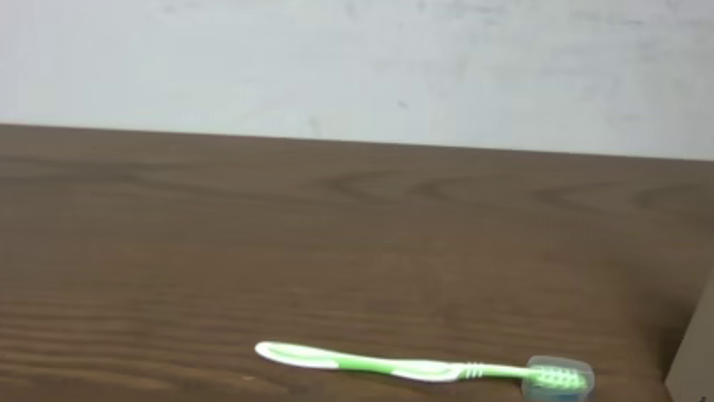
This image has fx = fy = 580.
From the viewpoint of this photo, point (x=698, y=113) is 58.6 centimetres away.
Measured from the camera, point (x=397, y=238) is 46.0 centimetres away.
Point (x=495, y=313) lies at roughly 38.1 centimetres from the camera.
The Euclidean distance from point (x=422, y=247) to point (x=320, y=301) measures 10.1 centimetres.
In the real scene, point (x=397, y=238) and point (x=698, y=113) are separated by 37.2 centimetres, point to point.
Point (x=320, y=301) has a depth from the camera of 39.0 centimetres.
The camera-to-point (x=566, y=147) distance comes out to 61.2 centimetres.
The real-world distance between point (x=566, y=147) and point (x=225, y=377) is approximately 44.2 centimetres.
